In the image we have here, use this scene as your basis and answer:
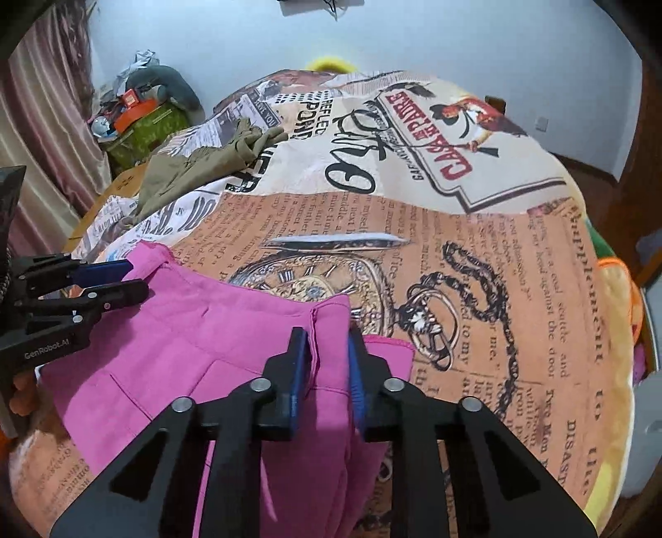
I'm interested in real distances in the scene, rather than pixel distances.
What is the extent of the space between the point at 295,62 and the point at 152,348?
4.892ft

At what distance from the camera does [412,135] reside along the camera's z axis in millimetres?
311

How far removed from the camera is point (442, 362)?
134 millimetres

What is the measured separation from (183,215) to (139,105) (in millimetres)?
1445

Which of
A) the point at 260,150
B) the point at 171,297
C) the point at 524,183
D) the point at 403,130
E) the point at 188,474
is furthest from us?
the point at 403,130

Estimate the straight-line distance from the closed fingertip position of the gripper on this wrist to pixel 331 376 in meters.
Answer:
0.02

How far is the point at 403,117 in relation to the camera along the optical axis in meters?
0.34

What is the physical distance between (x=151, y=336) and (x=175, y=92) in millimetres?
1709

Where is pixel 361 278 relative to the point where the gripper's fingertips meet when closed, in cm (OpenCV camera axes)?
(2.6, -3.3, 5.0)

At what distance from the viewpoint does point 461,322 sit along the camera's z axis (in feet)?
0.49

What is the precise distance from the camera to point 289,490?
7.8 cm

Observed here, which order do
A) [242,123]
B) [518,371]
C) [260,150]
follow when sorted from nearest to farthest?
[518,371] → [260,150] → [242,123]

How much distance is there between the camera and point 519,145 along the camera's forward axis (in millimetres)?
219

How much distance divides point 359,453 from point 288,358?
0.06 m

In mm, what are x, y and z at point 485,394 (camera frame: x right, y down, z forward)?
(96, 71, 117)

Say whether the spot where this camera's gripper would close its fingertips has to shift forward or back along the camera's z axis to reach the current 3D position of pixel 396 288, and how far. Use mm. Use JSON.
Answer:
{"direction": "forward", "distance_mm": 42}

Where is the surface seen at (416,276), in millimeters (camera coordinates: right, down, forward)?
(66, 2, 176)

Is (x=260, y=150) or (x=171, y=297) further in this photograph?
(x=260, y=150)

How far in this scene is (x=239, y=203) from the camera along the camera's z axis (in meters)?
0.28

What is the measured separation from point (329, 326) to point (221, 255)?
14.3 cm

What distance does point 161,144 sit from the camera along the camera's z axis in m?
0.93

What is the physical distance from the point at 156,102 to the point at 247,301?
1.72 m

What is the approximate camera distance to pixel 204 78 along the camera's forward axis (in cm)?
111.3

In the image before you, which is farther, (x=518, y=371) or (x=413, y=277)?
(x=413, y=277)

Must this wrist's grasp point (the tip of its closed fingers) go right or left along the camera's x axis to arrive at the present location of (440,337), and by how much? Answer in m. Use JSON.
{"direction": "right", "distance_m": 0.071}

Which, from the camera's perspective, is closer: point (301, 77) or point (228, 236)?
point (228, 236)

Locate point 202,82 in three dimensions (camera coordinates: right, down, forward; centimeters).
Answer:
(-76.7, -120.8, 114.1)
